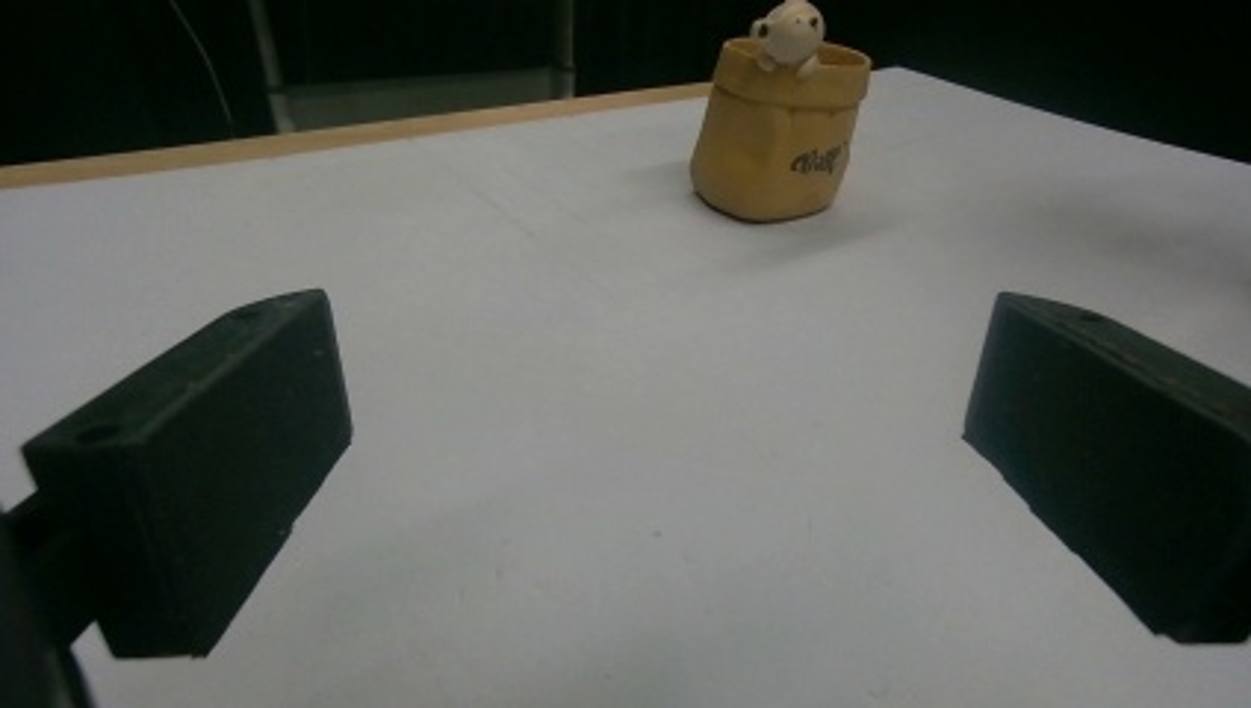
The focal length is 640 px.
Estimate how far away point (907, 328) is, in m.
0.266
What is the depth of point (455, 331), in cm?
24.2
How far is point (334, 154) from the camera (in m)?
0.374
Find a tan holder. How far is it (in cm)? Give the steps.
Location: (780, 116)
Endpoints: (754, 219), (793, 70)
Size in pixels = √((793 − 754)² + (219 − 70)²) = 154 px
True size ≈ 7.2 cm
Distance = focal length × true size / size in pixels = 640 × 7.2 / 154 = 29.9 cm
